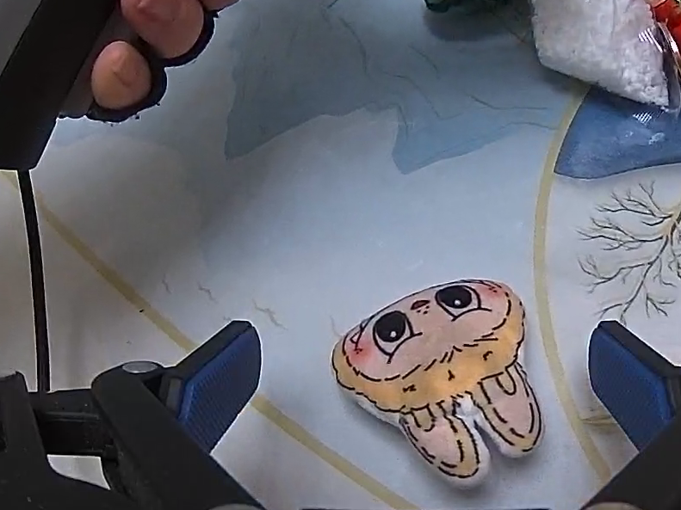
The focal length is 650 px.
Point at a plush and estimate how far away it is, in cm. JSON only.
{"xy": [440, 378], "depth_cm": 15.2}
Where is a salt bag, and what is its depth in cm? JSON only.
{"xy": [594, 27], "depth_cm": 21.1}
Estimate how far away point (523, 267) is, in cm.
19.6
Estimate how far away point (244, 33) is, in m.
0.27
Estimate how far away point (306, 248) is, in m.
0.21
